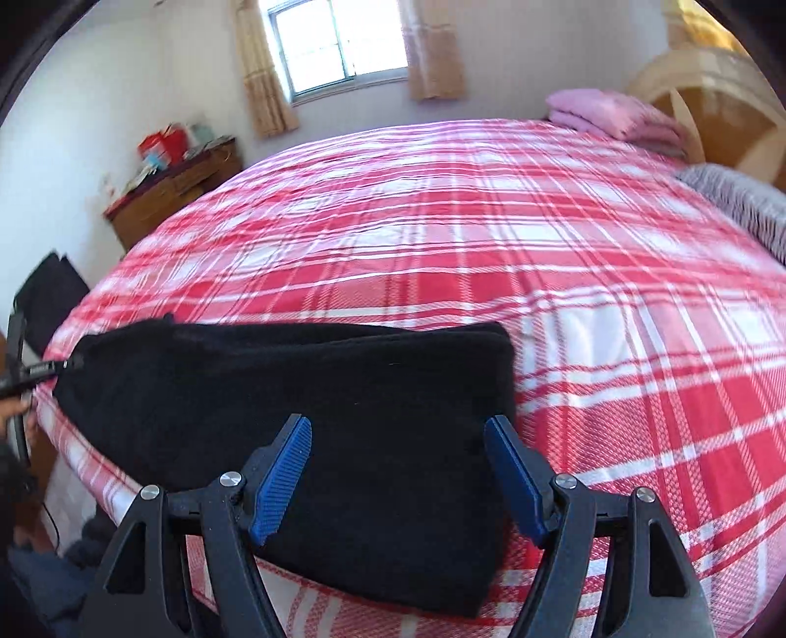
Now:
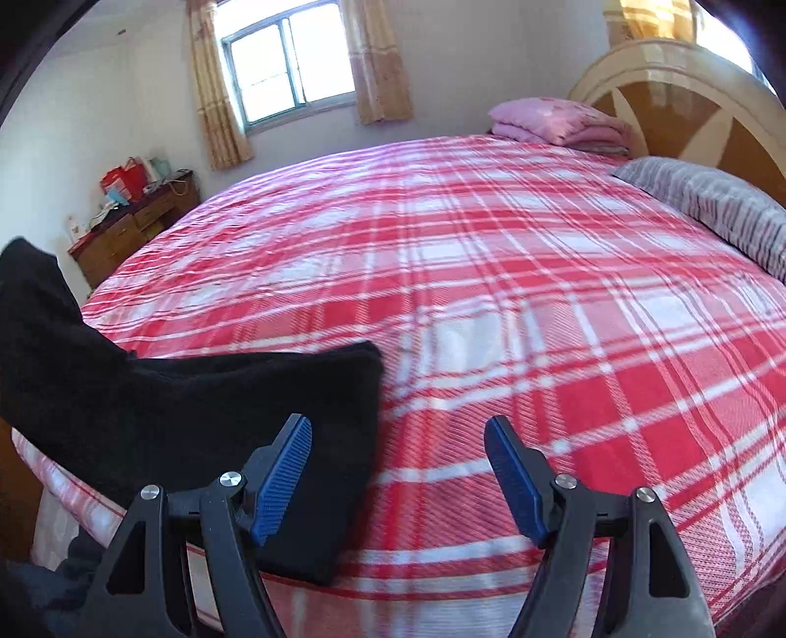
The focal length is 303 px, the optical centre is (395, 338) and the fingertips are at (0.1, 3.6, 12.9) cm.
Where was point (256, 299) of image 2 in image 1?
[327, 263]
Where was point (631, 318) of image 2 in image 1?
[726, 329]
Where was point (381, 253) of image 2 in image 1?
[470, 227]
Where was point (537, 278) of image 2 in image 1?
[640, 274]
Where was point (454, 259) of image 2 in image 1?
[551, 243]
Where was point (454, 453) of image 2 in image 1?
[596, 457]
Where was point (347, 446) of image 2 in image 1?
[470, 443]
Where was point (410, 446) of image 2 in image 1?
[550, 447]
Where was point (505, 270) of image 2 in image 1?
[607, 262]
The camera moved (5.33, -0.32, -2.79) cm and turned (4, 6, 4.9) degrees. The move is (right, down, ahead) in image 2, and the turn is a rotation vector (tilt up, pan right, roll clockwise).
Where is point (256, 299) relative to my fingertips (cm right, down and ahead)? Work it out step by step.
In image 1: (327, 263)
Lens distortion: too large to triangulate
Depth by eye ≈ 31.1 cm
Right of the camera ≈ -15.6 cm
Down from the camera ≈ -4.3 cm
Offset = (right, down, depth) - fingertips = (-15.6, -4.3, 31.1) - (0.1, 3.6, 12.9) = (-15.7, -7.9, 18.2) cm
Between the fingers? no
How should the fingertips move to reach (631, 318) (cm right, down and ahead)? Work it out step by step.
In image 1: (726, 329)
Lens distortion: too large to triangulate
Depth by eye ≈ 16.3 cm
Right of the camera ≈ 16.4 cm
Down from the camera ≈ -1.4 cm
Offset = (right, down, depth) - fingertips = (16.4, -1.4, 16.3) - (0.1, 3.6, 12.9) = (16.3, -5.0, 3.4) cm
Between the fingers? no
